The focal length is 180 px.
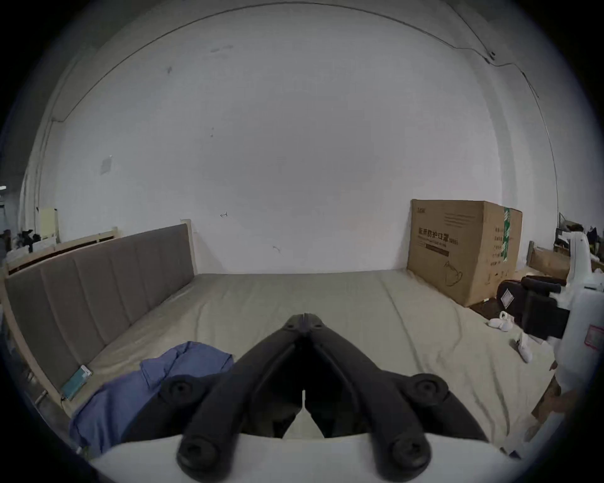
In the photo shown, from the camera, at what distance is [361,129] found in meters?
0.951

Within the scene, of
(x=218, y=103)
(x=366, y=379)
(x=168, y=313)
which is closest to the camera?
(x=366, y=379)

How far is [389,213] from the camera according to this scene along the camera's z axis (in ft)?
3.521

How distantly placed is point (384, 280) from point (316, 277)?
407 millimetres

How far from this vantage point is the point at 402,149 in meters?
0.976

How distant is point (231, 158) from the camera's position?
97.7 centimetres

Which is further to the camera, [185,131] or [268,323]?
[185,131]

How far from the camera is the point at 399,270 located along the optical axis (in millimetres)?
1100

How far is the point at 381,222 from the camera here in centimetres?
108.2

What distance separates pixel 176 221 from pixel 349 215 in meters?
1.166

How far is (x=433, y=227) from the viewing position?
2.837ft

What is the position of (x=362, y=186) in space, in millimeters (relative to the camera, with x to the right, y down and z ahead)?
(370, -346, 1035)

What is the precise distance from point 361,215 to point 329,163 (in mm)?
377

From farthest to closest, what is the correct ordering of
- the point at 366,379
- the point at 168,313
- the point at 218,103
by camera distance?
the point at 218,103, the point at 168,313, the point at 366,379

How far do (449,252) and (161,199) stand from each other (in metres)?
1.828

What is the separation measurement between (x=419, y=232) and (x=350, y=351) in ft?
3.937

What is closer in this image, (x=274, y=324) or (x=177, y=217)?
(x=274, y=324)

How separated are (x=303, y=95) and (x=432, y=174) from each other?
1029mm

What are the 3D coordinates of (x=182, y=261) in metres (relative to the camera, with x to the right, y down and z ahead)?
(-0.718, 0.113, 0.915)

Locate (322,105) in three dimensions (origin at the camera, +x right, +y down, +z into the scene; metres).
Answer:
(0.130, -0.865, 0.911)

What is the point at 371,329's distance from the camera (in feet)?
1.811

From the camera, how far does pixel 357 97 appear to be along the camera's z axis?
89.2cm
